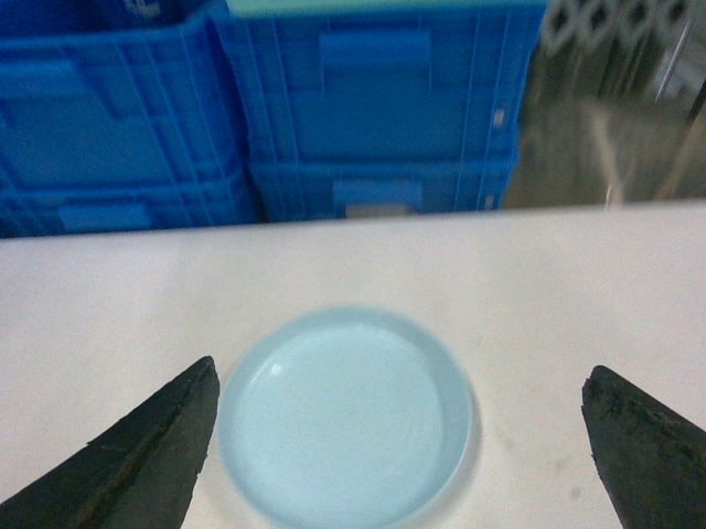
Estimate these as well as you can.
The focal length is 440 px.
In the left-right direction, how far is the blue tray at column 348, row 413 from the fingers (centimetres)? 2.1 centimetres left.
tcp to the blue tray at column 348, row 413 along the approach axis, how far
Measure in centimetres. 16.2 centimetres.
